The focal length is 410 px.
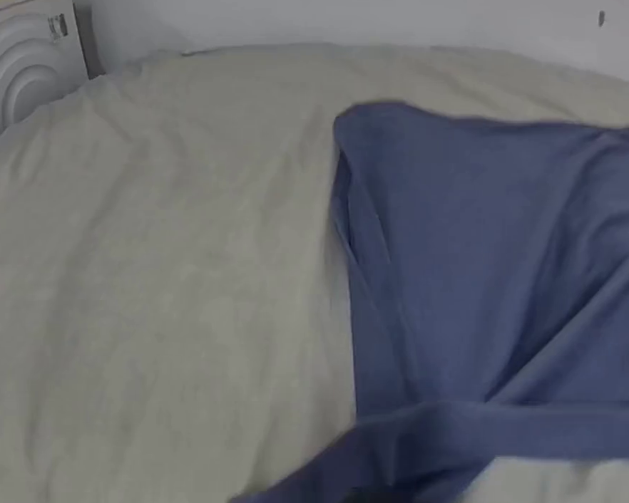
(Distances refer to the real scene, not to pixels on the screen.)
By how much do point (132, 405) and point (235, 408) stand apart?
6.1 centimetres

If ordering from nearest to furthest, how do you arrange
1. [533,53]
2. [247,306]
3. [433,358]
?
[433,358] < [247,306] < [533,53]

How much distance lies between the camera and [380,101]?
483 mm

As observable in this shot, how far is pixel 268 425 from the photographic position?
0.595 ft

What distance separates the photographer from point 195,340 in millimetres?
229

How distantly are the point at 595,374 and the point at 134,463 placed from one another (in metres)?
0.242

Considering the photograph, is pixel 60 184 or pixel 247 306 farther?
pixel 60 184

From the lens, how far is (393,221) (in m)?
0.289

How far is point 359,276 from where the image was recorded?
0.252 m

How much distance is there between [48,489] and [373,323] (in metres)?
0.204

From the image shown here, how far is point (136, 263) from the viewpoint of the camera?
29.1 centimetres

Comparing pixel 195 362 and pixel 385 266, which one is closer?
pixel 195 362

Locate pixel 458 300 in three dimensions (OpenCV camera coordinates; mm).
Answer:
(84, 27, 225)

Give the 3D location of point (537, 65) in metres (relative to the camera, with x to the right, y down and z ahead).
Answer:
(0.529, -0.486, 0.849)

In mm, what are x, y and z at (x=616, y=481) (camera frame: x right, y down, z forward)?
(141, 105, 132)

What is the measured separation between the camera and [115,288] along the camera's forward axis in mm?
273

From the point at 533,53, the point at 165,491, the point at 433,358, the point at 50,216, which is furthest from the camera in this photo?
the point at 533,53

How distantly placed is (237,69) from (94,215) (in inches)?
21.89

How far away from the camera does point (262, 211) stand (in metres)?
0.326

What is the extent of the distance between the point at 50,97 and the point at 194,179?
1.017m

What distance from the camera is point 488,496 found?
140mm

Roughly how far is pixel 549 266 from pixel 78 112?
816 millimetres

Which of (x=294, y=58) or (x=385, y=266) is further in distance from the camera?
(x=294, y=58)
